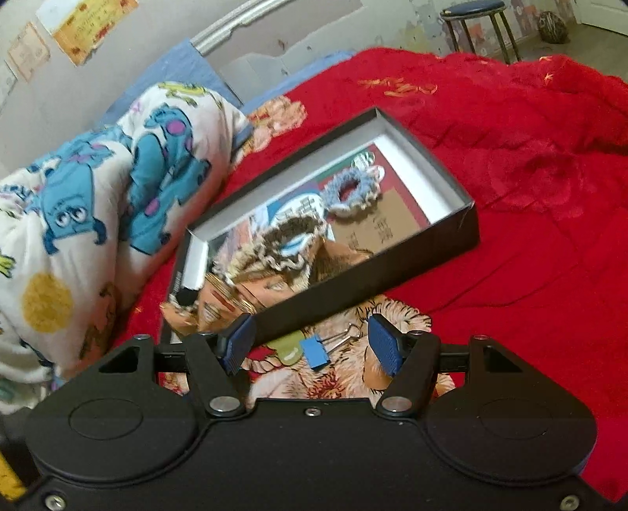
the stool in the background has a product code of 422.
Which sits in front relative to the camera, the box near column 353, row 283 or the spot at column 361, row 406?
The spot at column 361, row 406

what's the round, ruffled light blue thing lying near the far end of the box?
it's a scrunchie.

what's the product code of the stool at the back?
the stool's product code is 422.

Give the depth of the spot at column 424, row 465 relative to the camera.
37 mm

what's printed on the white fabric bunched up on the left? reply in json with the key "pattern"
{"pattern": "blue cartoon monsters"}

By how much does the camera's distance to the spot at column 76, row 363 exceed its distance to the red bedspread near column 529, row 196?
120 mm

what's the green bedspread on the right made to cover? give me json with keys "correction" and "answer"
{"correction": "the bedspread is red, not green", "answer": "it looks like it's covering a bed"}

